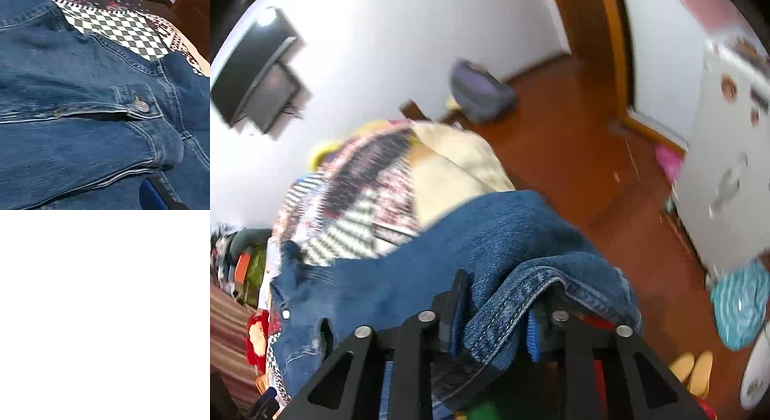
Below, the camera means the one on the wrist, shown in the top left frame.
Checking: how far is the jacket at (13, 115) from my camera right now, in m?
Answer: 0.202 metres
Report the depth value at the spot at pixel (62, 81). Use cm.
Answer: 23.7 centimetres
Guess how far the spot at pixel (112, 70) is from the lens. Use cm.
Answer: 29.7 centimetres
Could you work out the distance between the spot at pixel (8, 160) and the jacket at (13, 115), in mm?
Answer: 46 millimetres
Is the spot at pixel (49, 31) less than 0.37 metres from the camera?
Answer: yep
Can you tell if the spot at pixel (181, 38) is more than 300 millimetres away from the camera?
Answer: yep
